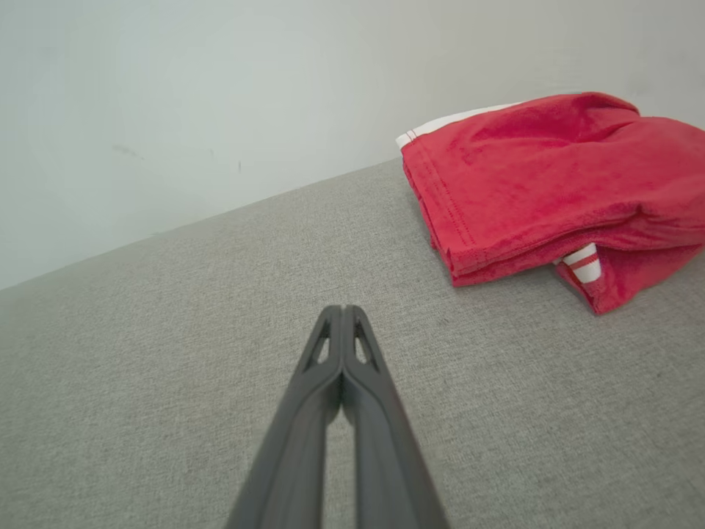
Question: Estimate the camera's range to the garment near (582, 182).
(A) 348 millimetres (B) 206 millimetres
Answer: B

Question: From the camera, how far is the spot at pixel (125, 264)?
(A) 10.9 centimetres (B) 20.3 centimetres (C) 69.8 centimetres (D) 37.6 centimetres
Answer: D

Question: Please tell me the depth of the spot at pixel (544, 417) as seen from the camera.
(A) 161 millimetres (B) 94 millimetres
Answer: A

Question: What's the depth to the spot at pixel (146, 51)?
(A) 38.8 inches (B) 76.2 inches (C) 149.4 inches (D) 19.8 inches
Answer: D

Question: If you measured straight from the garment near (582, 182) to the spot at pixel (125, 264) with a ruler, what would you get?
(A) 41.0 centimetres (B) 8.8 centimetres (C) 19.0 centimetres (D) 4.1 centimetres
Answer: A

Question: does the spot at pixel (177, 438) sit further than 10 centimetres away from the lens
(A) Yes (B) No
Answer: A

